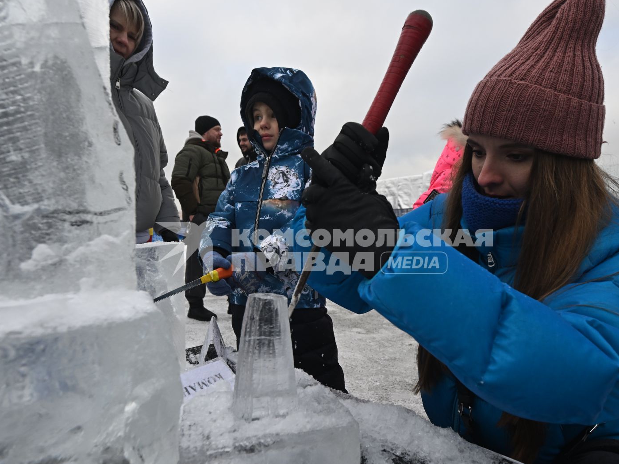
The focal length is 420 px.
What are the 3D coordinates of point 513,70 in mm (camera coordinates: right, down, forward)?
(513, -402, 1049)

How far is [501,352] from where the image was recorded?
0.69 m

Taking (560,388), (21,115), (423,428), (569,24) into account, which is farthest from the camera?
(569,24)

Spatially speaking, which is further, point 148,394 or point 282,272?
point 282,272

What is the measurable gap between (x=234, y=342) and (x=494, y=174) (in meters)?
2.38

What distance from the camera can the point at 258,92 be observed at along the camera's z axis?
2182 mm

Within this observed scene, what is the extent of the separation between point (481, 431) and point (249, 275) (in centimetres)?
127

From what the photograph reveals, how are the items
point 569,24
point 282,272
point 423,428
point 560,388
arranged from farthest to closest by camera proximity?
point 282,272, point 569,24, point 423,428, point 560,388

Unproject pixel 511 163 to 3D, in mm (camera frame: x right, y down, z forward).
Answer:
(513, -173, 1054)

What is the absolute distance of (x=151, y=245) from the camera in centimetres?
120

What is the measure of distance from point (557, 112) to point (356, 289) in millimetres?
667

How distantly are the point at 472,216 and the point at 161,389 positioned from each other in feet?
2.88

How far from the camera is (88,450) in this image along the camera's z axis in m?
0.50

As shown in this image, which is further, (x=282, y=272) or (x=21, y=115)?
(x=282, y=272)

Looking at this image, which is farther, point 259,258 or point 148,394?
point 259,258

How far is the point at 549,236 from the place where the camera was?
980mm

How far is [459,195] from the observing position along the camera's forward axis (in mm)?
1245

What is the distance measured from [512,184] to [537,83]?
246 millimetres

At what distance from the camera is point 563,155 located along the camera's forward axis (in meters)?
1.01

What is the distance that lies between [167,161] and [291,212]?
40.3 inches

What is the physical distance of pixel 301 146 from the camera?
2.13m

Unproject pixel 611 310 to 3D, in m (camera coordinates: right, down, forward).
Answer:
(0.55, 0.14, 0.74)

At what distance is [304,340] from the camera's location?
196 cm
